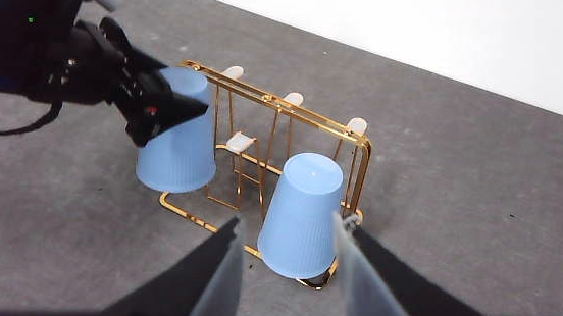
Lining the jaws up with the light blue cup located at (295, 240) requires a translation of zero centimetres left and seventeen centimetres down.
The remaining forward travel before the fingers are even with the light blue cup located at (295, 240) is twenty-five centimetres.
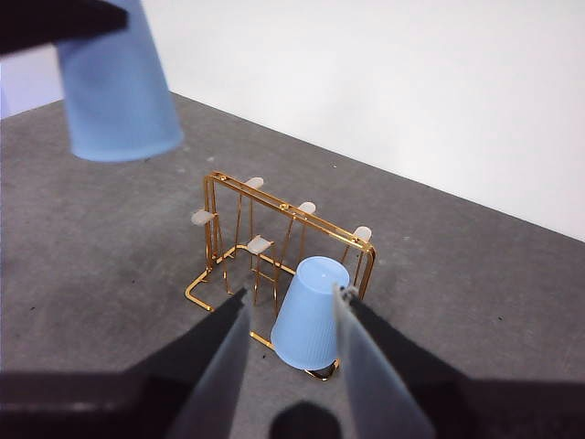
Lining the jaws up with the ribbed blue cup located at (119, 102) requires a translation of nine centimetres left and five centimetres up.
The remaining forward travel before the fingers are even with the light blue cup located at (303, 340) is twenty-four centimetres.
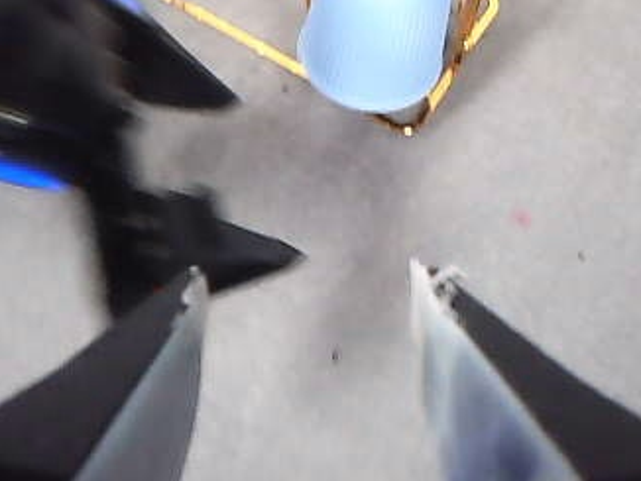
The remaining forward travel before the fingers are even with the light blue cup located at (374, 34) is thirty-one centimetres.
